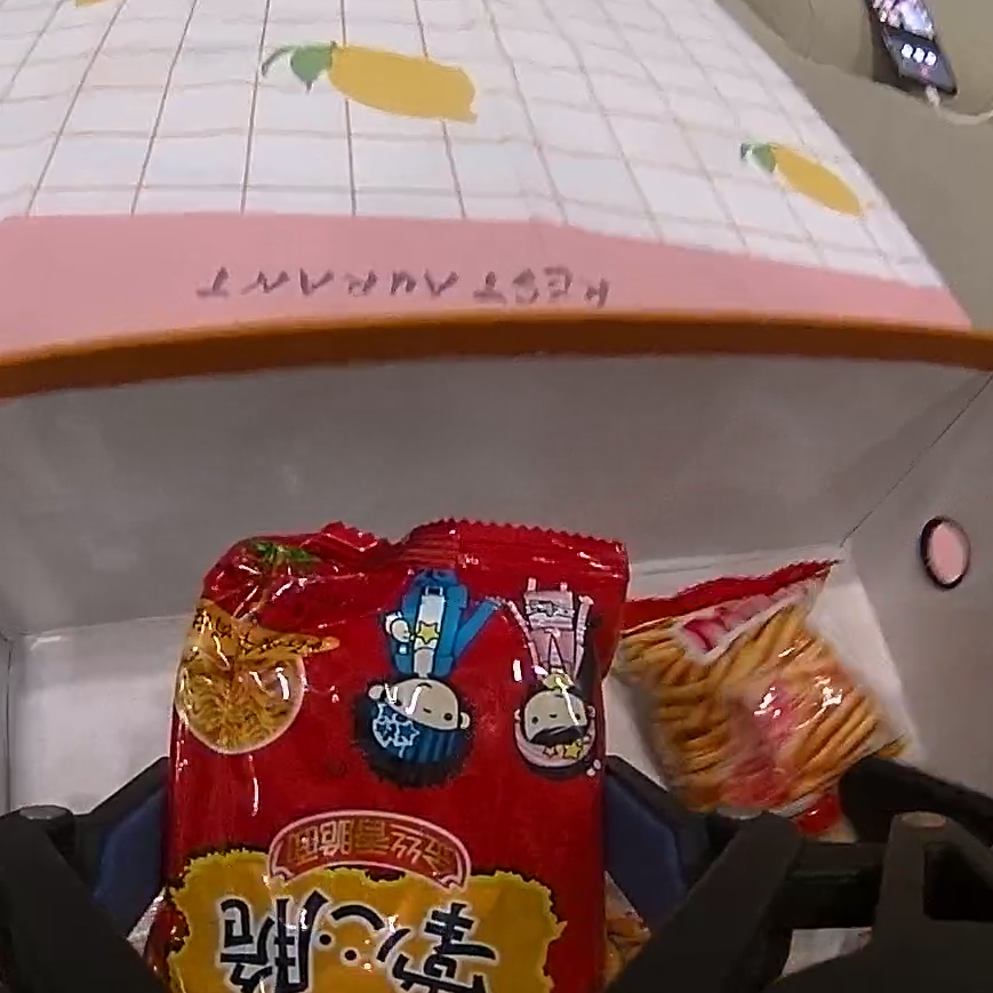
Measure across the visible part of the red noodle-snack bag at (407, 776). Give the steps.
Physical size ≈ 6.8 cm
Edge pixels: (171, 763), (599, 787)
Apparent size = √((599 − 171)² + (787 − 763)²) = 429 px
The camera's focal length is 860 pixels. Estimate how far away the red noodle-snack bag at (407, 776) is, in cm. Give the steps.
Depth = focal length × physical size ÷ apparent size = 860 × 6.8 ÷ 429 = 13.6 cm
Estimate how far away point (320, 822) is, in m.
0.12
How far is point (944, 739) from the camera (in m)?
0.24
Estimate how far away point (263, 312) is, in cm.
31.2
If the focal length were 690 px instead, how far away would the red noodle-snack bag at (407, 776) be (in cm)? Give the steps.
Depth = focal length × physical size ÷ apparent size = 690 × 6.8 ÷ 429 = 10.9 cm
